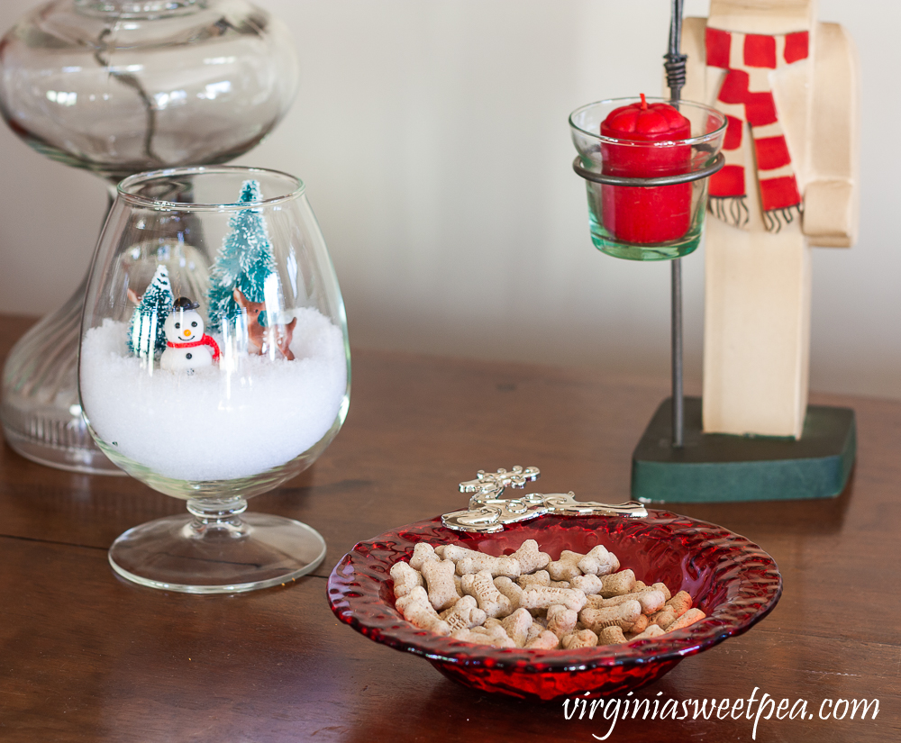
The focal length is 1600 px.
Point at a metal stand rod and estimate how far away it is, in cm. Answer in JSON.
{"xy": [678, 349], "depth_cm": 75.2}
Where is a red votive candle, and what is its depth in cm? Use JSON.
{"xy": [646, 163], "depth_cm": 67.6}
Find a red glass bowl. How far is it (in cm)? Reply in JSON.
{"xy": [591, 669], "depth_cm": 53.6}
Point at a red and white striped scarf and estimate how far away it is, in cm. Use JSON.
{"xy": [762, 121], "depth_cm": 72.1}
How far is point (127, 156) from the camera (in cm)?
76.7
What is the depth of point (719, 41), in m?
0.720
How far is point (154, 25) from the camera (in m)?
0.764
